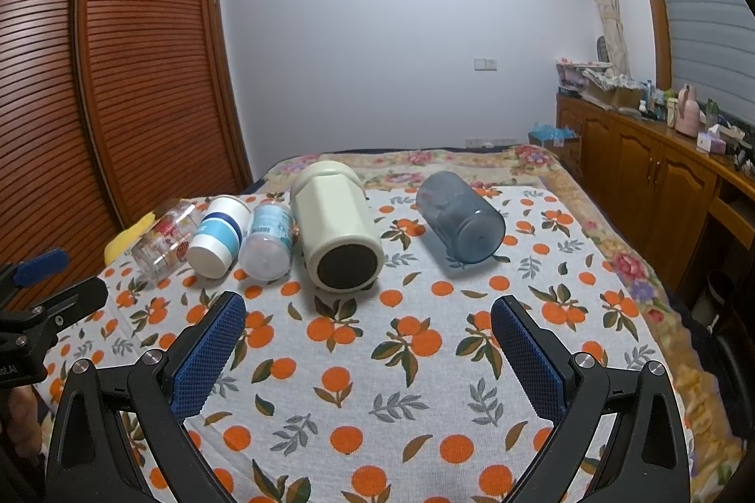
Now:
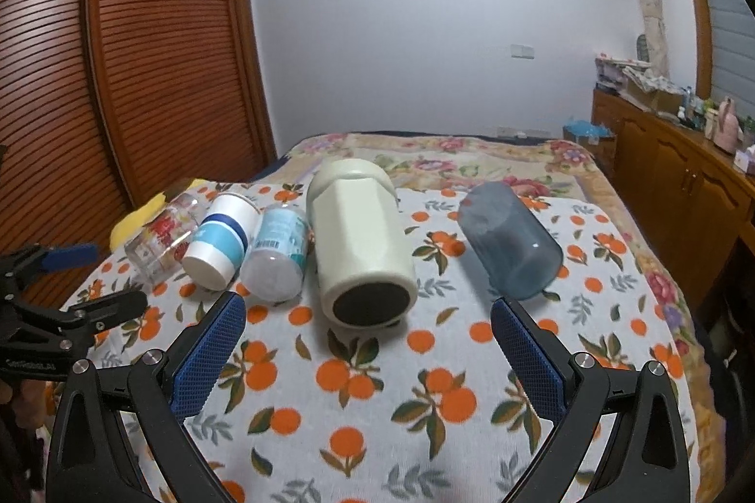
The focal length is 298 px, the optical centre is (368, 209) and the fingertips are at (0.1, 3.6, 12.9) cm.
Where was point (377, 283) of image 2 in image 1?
[351, 244]
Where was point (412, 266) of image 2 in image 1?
[379, 241]
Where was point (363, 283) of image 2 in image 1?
[339, 245]
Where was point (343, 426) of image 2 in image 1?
[332, 367]
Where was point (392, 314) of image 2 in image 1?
[366, 277]
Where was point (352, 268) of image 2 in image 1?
[330, 236]
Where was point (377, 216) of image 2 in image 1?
[349, 200]
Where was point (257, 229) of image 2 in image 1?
[249, 223]
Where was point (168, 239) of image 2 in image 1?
[171, 239]
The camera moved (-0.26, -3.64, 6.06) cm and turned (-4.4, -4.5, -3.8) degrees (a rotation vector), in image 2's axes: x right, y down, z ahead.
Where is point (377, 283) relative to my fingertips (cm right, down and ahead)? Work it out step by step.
Same point in image 1: (351, 244)
Lens distortion: small
Corrected for the turn = (351, 244) rotated by (4.4, 4.5, 3.8) degrees = (373, 221)
Disparity in y = 221 − 283 = -62 px
Pixels from centre = 221 − 209 = 12 px
Depth = (focal length × move down − pixels from centre × move ahead) ÷ disparity = (298 × (-3.64) − 12 × 6.06) ÷ (-62) = (-1084.72 − 72.72) ÷ (-62) = -1157.44 ÷ (-62) = 18.7 cm
Right of the camera = (x − centre x) × depth ÷ focal length = (377 − 368) × 18.7 ÷ 298 = 0.6 cm
Down from the camera = (y − centre y) × depth ÷ focal length = (283 − 209) × 18.7 ÷ 298 = 4.6 cm
Offset = (right, down, depth) − fingertips = (0.6, 4.6, 18.7) − (0.1, 3.6, 12.9) = (0.5, 1.0, 5.8) cm
Between the fingers? no
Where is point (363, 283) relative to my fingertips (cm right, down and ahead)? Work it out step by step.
Same point in image 1: (339, 245)
Lens distortion: small
Corrected for the turn = (339, 245) rotated by (4.4, 4.5, 3.8) degrees = (361, 221)
Disparity in y = 221 − 283 = -62 px
Pixels from centre = 221 − 209 = 12 px
Depth = (focal length × move down − pixels from centre × move ahead) ÷ disparity = (298 × (-3.64) − 12 × 6.06) ÷ (-62) = (-1084.72 − 72.72) ÷ (-62) = -1157.44 ÷ (-62) = 18.7 cm
Right of the camera = (x − centre x) × depth ÷ focal length = (363 − 368) × 18.7 ÷ 298 = -0.3 cm
Down from the camera = (y − centre y) × depth ÷ focal length = (283 − 209) × 18.7 ÷ 298 = 4.6 cm
Offset = (right, down, depth) − fingertips = (-0.3, 4.6, 18.7) − (0.1, 3.6, 12.9) = (-0.4, 1.0, 5.8) cm
Between the fingers? no
